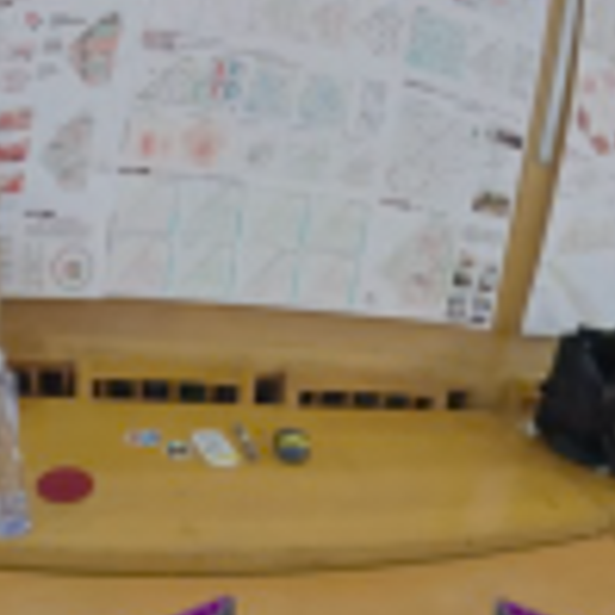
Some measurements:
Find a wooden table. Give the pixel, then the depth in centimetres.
(x=357, y=580), 65.8cm

